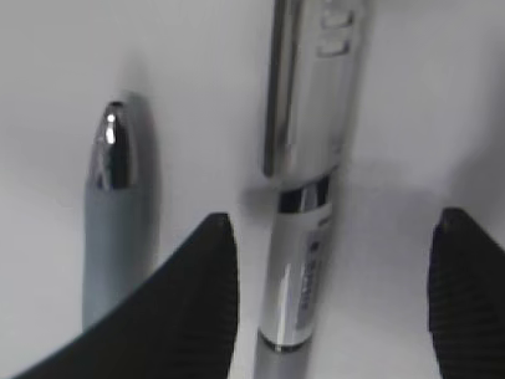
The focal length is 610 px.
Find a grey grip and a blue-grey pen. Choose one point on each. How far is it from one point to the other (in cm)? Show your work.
Grey grip: at (117, 251), depth: about 12.3 cm
Blue-grey pen: at (115, 214), depth: about 12.0 cm
Gap in the image plane: about 0.8 cm
Depth gap = 12.3 - 12.0 = 0.3 cm
Distance = sqrt(gap in the image plane^2 + depth gap^2) = sqrt(0.8^2 + 0.3^2) = 0.9 cm
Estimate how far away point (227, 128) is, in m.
0.120
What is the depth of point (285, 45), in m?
0.107
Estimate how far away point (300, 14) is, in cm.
10.4
